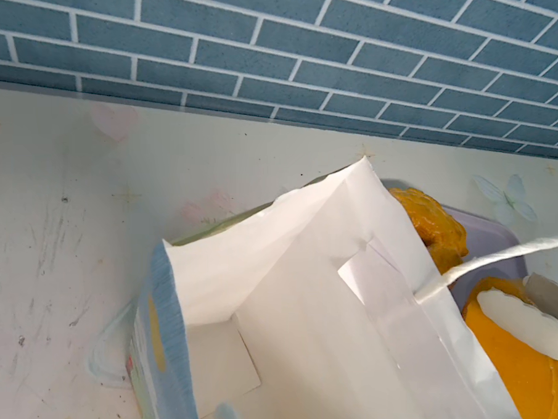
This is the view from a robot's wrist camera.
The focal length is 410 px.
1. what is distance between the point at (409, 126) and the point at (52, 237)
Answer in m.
Looks like 0.504m.
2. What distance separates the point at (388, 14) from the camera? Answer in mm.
I'd say 464mm.
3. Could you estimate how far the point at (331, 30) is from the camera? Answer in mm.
That's 470mm.
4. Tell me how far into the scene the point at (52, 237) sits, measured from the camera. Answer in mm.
403mm from the camera.
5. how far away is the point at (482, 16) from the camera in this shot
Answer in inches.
The camera is 19.1in from the point at (482, 16).
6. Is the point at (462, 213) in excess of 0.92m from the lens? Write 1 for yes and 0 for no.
0
